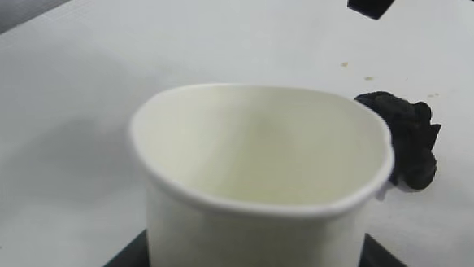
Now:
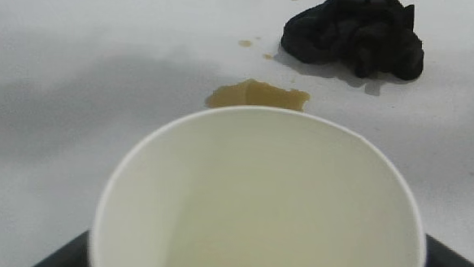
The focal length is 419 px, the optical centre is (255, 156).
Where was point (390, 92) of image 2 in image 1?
[395, 199]
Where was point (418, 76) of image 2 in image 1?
[424, 188]
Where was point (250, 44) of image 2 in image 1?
hidden
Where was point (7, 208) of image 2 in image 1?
[59, 253]
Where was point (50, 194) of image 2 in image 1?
[92, 246]
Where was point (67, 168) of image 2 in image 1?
[108, 222]
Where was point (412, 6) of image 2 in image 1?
[439, 125]
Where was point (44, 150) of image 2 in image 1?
[94, 199]
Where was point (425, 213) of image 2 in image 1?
out of view
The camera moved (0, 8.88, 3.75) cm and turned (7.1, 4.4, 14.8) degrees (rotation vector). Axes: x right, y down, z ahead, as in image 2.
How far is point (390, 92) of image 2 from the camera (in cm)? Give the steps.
In image 1: (395, 199)
Lens distortion: small
Without the rotation = (395, 199) rotated by (-7.1, -4.4, -14.8) degrees = (375, 217)
Shift in y = 217 - 92 = 125 px
Pixels from centre = 217 - 156 = 61 px
Depth = (focal length * move down - pixels from centre * move ahead) / shift = (419 * 8.88 - 61 * 3.75) / 125 = (3720.72 - 228.75) / 125 = 3491.97 / 125 = 27.9 cm
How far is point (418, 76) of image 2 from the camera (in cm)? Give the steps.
In image 1: (424, 188)
Lens distortion: small
Without the rotation = (424, 188) rotated by (-7.1, -4.4, -14.8) degrees = (399, 199)
Shift in y = 199 - 76 = 123 px
Pixels from centre = 199 - 156 = 43 px
Depth = (focal length * move down - pixels from centre * move ahead) / shift = (419 * 8.88 - 43 * 3.75) / 123 = (3720.72 - 161.25) / 123 = 3559.47 / 123 = 28.9 cm
